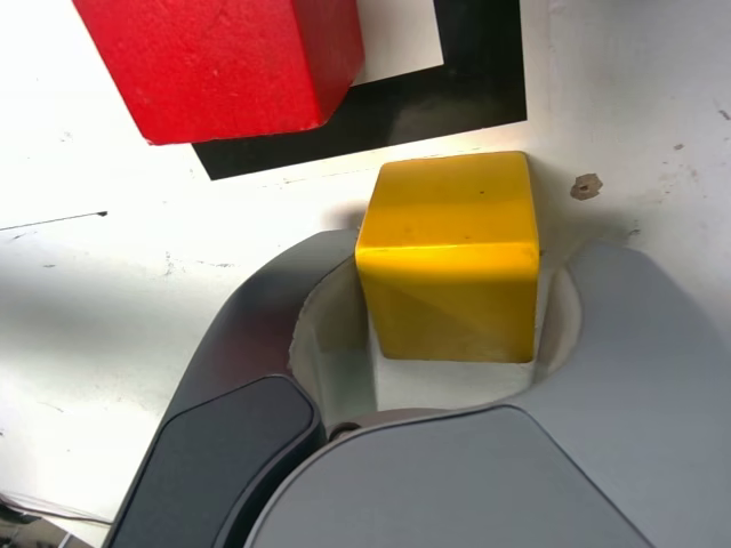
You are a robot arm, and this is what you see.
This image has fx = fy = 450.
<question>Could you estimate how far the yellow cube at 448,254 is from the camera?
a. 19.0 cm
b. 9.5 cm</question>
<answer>b. 9.5 cm</answer>
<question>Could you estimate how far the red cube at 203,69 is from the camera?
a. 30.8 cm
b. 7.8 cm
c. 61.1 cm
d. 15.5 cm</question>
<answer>b. 7.8 cm</answer>
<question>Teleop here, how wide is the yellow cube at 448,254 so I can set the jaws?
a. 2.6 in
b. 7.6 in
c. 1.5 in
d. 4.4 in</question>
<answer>c. 1.5 in</answer>
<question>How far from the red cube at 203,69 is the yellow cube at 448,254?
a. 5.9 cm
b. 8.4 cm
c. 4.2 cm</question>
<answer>a. 5.9 cm</answer>
